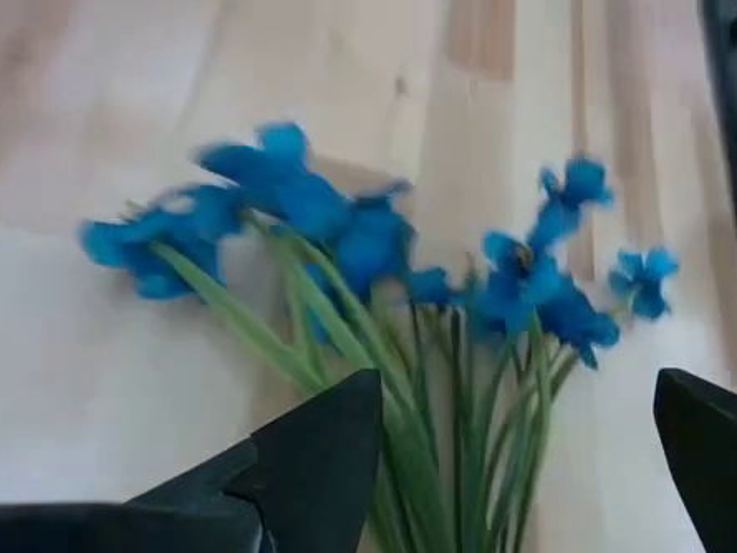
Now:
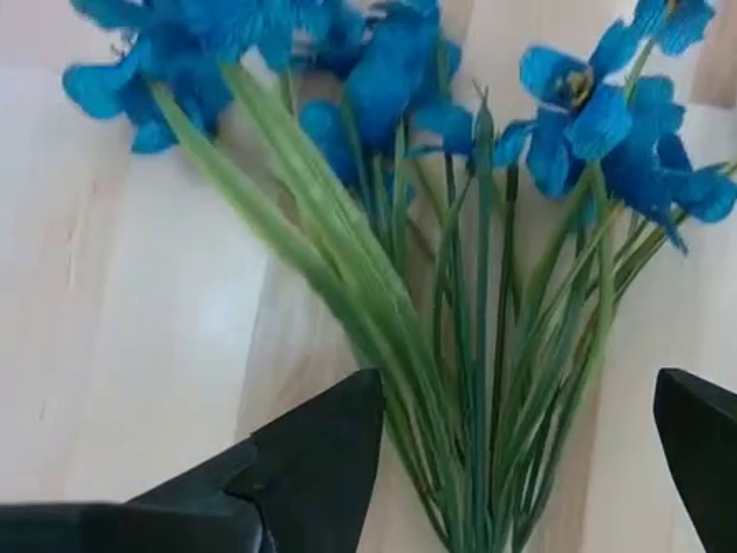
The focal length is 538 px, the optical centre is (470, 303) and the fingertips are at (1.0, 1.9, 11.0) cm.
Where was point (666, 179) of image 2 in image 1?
[580, 317]
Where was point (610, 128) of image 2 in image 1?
[549, 281]
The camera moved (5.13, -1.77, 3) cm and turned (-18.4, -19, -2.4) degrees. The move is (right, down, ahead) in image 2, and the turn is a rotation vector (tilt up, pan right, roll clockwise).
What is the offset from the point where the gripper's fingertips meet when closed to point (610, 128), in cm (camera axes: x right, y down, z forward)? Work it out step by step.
Match in image 1: (549, 281)
Lens distortion: small
With the camera's turn undone = (549, 281) rotated by (18.4, 19, 2.4) degrees = (769, 92)
Parallax in x = 769 - 610 = 159 px
Pixels from centre = 769 - 470 = 299 px
Depth = (focal length · move right - pixels from centre · move ahead) / parallax = (538 · 5.13 - 299 · 3) / 159 = (2759.94 - 897) / 159 = 1862.94 / 159 = 11.7 cm
Right of the camera = (x - centre x) · depth / focal length = (610 - 470) · 11.7 / 538 = 3.0 cm
Down from the camera = (y - centre y) · depth / focal length = (128 - 303) · 11.7 / 538 = -3.8 cm
Offset = (right, down, depth) - fingertips = (3.0, -3.8, 11.7) - (1.0, 1.9, 11.0) = (2.0, -5.7, 0.7) cm
Is that point where the fingertips would close? no
